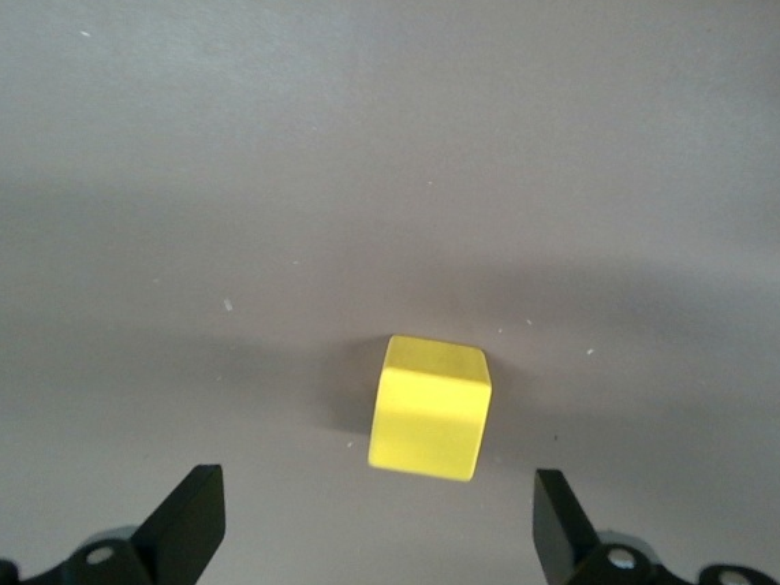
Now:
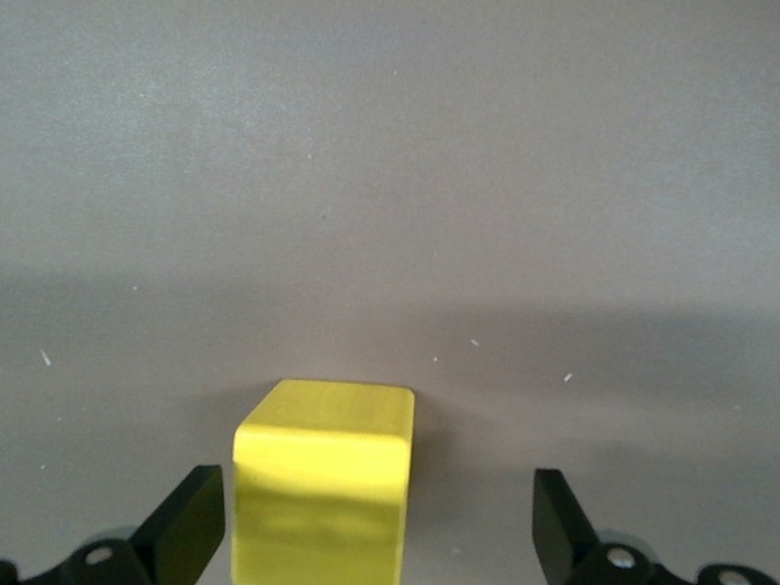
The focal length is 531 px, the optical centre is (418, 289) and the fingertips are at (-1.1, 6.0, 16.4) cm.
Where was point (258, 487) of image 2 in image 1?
[392, 408]
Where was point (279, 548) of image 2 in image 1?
[399, 446]
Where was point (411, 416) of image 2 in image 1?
[486, 369]
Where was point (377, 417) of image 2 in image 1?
[467, 368]
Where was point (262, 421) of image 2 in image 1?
[397, 365]
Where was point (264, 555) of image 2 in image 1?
[389, 449]
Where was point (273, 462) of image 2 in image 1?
[404, 393]
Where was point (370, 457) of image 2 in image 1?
[466, 395]
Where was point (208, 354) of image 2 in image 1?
[343, 313]
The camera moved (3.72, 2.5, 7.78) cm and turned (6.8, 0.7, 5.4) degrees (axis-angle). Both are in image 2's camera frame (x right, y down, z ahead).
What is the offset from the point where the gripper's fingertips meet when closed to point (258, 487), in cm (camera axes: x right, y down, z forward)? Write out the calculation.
In image 1: (392, 408)
Lens distortion: small
Corrected for the turn = (392, 408) rotated by (-6.8, -0.7, -5.4) degrees = (399, 479)
Shift in x = 399 - 258 = 141 px
Pixels from centre = 399 - 418 = -19 px
Depth = (focal length · move right - pixels from centre · move ahead) / shift = (531 · 3.72 - (-19) · 7.78) / 141 = (1975.32 - (-147.82)) / 141 = 2123.14 / 141 = 15.1 cm
Right of the camera = (x - centre x) · depth / focal length = (258 - 418) · 15.1 / 531 = -4.5 cm
Down from the camera = (y - centre y) · depth / focal length = (487 - 289) · 15.1 / 531 = 5.6 cm
From the fingertips = (right, down, depth) - fingertips = (-4.5, 5.6, 15.1) - (-1.1, 6.0, 16.4) = (-3.4, -0.4, -1.3) cm
Is that point where the fingertips would close? maybe
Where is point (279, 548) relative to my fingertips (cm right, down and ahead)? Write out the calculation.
In image 1: (399, 446)
Lens distortion: small
Corrected for the turn = (399, 446) rotated by (-6.8, -0.7, -5.4) degrees = (410, 519)
Shift in x = 410 - 279 = 131 px
Pixels from centre = 410 - 418 = -8 px
Depth = (focal length · move right - pixels from centre · move ahead) / shift = (531 · 3.72 - (-8) · 7.78) / 131 = (1975.32 - (-62.24)) / 131 = 2037.56 / 131 = 15.6 cm
Right of the camera = (x - centre x) · depth / focal length = (279 - 418) · 15.6 / 531 = -4.1 cm
Down from the camera = (y - centre y) · depth / focal length = (548 - 289) · 15.6 / 531 = 7.6 cm
From the fingertips = (right, down, depth) - fingertips = (-4.1, 7.6, 15.6) - (-1.1, 6.0, 16.4) = (-3.0, 1.6, -0.8) cm
Is that point where the fingertips would close? maybe
